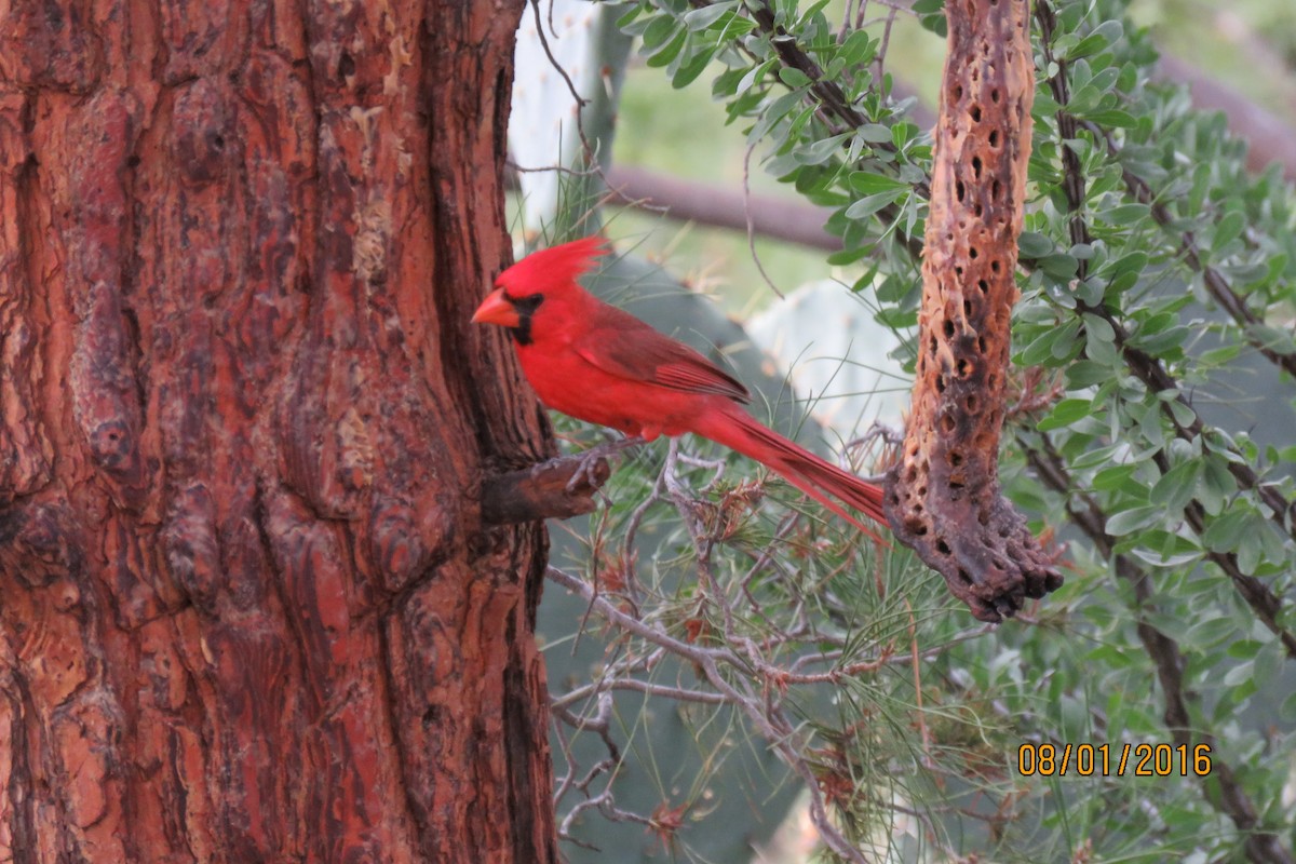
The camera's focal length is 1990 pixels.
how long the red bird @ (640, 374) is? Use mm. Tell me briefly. Around 215 mm long.
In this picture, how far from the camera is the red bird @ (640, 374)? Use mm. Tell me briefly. 962 mm, roughly.
